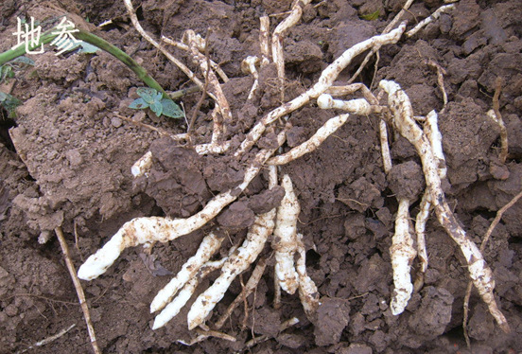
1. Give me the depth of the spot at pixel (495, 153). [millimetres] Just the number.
348
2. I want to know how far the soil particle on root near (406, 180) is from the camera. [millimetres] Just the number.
334
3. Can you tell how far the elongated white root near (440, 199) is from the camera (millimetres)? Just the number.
329
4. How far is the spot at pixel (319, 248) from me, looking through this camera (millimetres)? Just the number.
359
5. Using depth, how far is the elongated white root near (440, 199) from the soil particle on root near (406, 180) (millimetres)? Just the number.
24
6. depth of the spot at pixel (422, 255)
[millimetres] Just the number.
334
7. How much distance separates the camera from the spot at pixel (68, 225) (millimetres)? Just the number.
341
